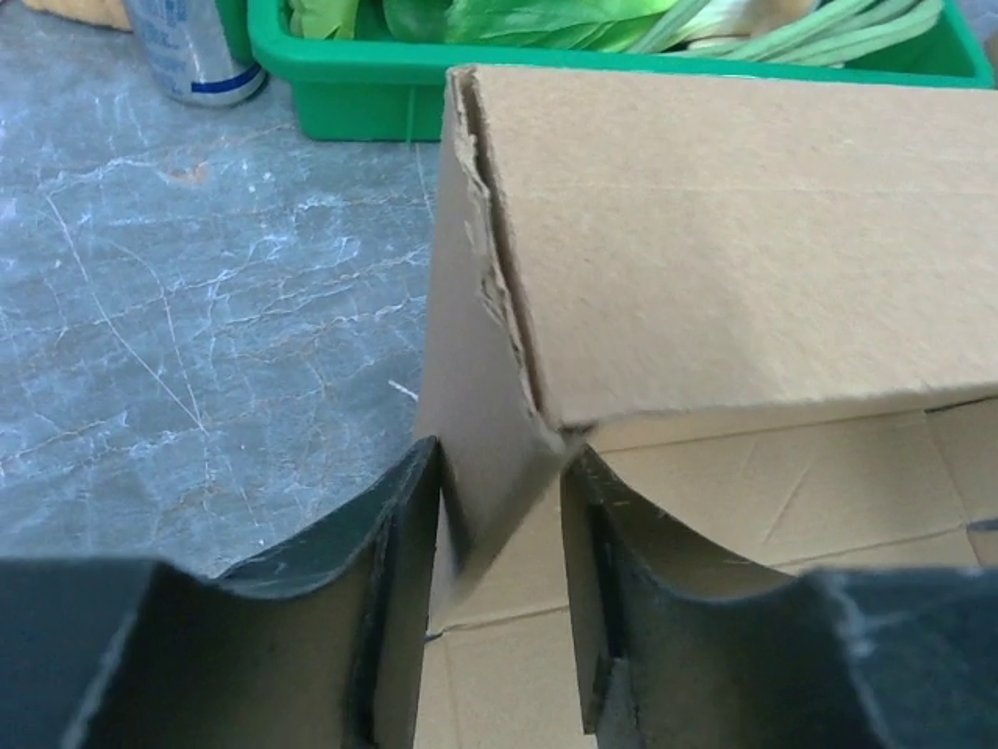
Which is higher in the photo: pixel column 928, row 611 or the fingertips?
the fingertips
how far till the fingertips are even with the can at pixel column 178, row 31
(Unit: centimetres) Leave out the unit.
18.8
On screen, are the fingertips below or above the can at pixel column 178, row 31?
below
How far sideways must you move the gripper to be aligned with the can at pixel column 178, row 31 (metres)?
0.132 to the left
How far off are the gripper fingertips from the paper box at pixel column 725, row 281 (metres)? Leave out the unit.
0.076
